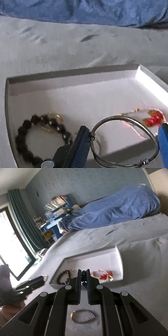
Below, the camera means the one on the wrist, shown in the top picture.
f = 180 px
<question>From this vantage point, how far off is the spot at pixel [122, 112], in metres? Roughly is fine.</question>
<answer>About 0.31 m from the camera.</answer>
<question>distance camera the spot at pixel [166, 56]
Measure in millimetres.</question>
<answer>594 mm.</answer>
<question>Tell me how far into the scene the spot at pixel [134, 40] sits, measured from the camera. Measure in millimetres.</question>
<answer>697 mm.</answer>
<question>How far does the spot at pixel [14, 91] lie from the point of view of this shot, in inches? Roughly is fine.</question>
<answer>Maybe 12 in.</answer>
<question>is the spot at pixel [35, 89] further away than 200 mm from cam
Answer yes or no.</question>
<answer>yes</answer>
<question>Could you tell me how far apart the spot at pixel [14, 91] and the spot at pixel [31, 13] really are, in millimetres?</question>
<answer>Roughly 630 mm.</answer>
